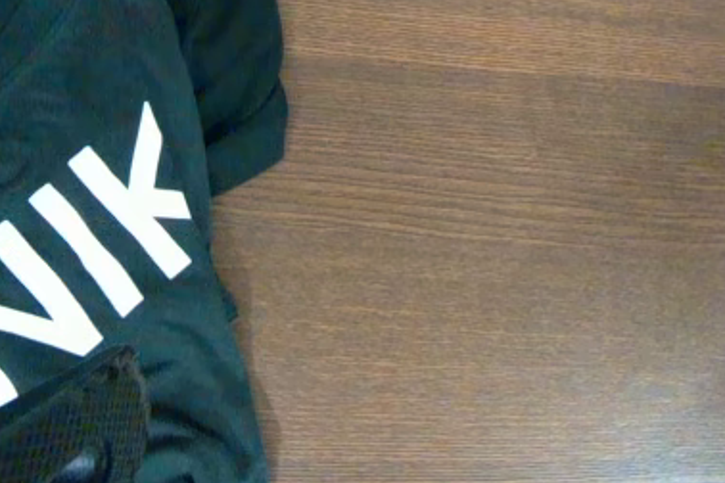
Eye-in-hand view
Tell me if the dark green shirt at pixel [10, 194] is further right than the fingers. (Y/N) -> N.
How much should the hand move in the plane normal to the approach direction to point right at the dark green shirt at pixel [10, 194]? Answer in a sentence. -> The gripper should go 238 mm left and 93 mm down.
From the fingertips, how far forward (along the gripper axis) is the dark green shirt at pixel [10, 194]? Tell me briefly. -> Roughly 219 mm.
